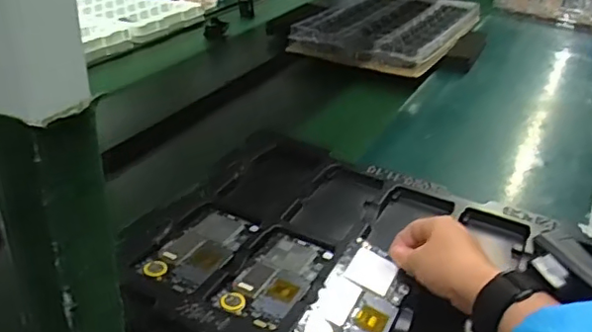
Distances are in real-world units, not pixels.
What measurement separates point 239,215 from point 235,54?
956 millimetres

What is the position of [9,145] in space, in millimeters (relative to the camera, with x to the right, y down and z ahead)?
(-142, -10, 295)

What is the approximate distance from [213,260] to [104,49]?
867 mm

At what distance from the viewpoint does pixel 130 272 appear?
532 mm

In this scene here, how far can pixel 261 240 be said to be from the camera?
1.942ft

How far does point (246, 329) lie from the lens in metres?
0.48

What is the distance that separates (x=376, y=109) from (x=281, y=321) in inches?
26.32

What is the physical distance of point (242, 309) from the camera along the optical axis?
1.656ft

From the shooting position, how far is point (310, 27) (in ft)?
4.28

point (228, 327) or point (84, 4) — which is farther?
point (84, 4)

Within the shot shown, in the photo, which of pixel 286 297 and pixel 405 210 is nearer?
pixel 286 297

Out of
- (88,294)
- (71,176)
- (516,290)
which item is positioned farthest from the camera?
(516,290)

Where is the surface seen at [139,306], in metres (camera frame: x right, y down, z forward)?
(-0.131, 0.118, 0.493)

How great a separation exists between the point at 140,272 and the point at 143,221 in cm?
7.5

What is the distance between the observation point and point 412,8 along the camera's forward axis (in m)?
1.49

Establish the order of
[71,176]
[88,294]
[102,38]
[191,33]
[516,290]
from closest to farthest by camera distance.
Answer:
[71,176], [88,294], [516,290], [102,38], [191,33]

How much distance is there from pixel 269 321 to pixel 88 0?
1.38 meters

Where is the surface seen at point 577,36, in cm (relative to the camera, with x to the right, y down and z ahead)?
(79.9, -36.9, 164.5)

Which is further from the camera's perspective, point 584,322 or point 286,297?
point 286,297

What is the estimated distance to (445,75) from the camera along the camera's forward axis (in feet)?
4.22

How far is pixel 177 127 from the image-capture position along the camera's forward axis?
38.96 inches

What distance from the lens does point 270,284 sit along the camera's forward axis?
537mm

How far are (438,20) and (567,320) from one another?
114.2cm
